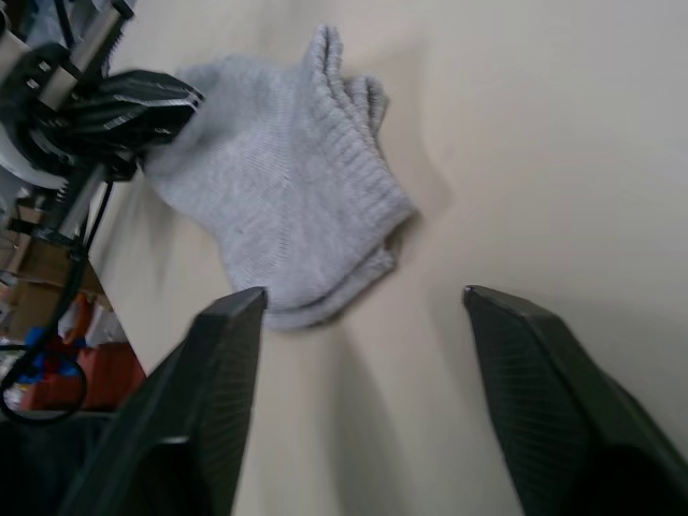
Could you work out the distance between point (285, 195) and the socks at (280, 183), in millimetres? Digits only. 7
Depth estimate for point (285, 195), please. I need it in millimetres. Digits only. 152
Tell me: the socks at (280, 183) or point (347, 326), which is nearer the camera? point (347, 326)
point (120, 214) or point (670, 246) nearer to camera point (670, 246)
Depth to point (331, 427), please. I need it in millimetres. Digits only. 124
